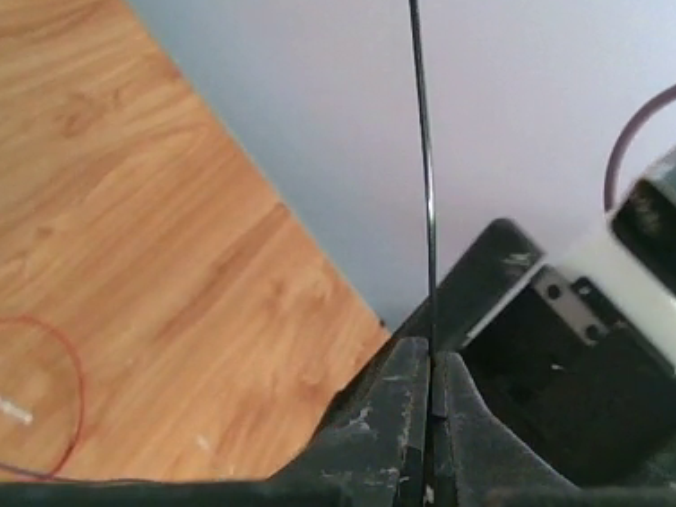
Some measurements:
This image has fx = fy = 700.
**Question:** Which is the closer of the two, the spot at <485, 187> or the spot at <395, 378>?
**Answer:** spot at <395, 378>

**Question:** Camera-to-spot at <334, 326> range? I need it in centimeters. No need to be exact.
**Answer:** 74

**Question:** From the camera's point of view, which is nearer: the spot at <440, 244> or the spot at <42, 215>?
**Answer:** spot at <42, 215>

